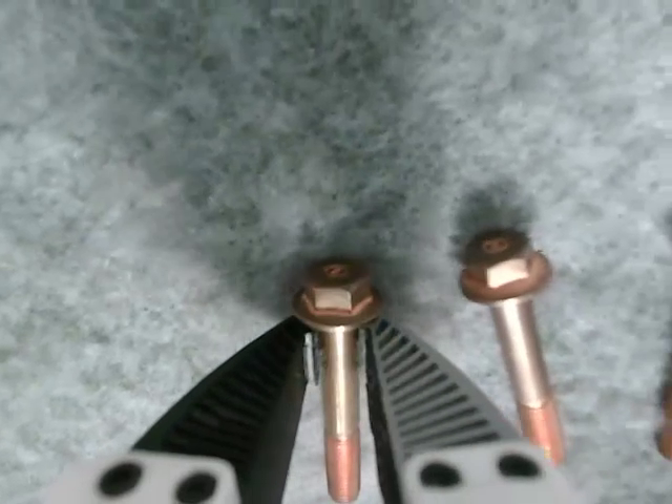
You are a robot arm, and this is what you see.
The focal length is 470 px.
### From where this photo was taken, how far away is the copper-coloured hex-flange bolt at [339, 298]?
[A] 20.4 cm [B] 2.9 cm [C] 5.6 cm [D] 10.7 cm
D

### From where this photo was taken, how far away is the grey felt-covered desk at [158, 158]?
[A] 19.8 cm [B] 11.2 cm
B

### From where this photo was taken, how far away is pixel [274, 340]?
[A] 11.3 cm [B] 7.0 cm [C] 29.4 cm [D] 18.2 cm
A

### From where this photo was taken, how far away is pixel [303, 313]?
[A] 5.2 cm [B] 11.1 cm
B

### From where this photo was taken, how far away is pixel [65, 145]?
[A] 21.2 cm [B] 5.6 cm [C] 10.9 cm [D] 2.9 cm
C

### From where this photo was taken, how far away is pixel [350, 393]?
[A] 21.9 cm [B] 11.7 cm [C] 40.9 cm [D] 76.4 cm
B

